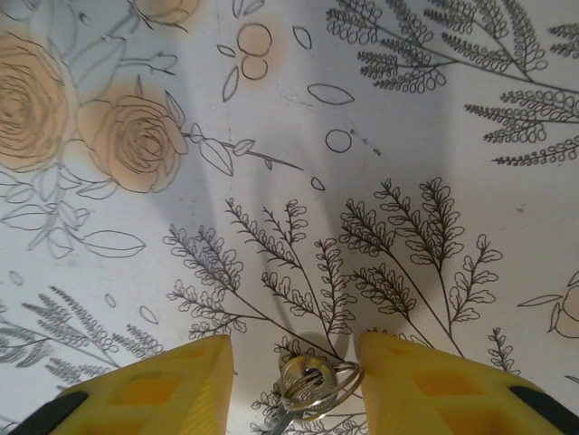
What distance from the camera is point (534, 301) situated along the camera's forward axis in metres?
0.084

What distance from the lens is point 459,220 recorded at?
0.084 metres

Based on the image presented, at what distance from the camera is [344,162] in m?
0.087

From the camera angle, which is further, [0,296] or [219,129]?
[0,296]

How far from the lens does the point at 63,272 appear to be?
4.28 inches

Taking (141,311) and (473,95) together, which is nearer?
(473,95)

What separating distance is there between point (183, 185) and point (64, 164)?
38 mm

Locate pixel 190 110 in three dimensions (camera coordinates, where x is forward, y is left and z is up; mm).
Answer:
(92, 27, 28)

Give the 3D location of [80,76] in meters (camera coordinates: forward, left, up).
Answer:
(0.097, 0.059, 0.039)

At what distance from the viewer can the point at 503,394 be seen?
6.1cm

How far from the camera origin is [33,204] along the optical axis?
10.7 centimetres

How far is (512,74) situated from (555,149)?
1.9cm

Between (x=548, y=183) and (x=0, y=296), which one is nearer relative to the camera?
(x=548, y=183)

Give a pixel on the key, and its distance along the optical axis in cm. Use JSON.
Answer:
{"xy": [312, 386], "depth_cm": 9.6}

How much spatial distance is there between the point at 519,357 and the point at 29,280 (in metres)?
0.144

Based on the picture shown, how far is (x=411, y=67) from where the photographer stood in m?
0.081

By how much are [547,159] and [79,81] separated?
0.121m

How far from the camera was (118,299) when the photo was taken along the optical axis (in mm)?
107
